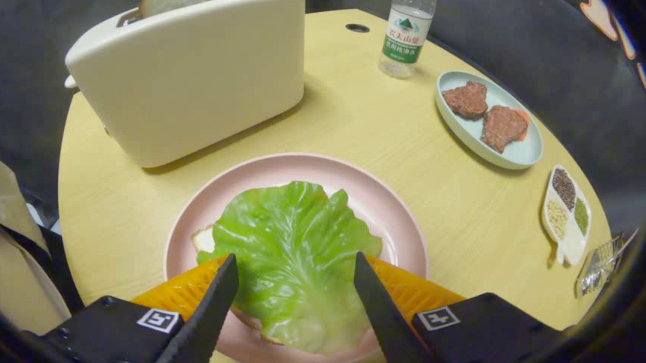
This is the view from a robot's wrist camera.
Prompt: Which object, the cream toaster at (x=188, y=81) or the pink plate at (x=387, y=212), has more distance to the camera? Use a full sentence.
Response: Of the cream toaster at (x=188, y=81) and the pink plate at (x=387, y=212), the more remote from the camera is the pink plate.

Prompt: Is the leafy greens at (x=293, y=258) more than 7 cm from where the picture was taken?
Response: Yes

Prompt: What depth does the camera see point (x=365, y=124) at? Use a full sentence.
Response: The estimated depth of point (x=365, y=124) from the camera is 28.6 cm.

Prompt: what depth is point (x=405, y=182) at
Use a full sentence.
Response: Along the camera's viewing axis, point (x=405, y=182) is 25.1 cm out.

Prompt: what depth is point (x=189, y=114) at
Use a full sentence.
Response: In this image, the depth of point (x=189, y=114) is roughly 18.5 cm.

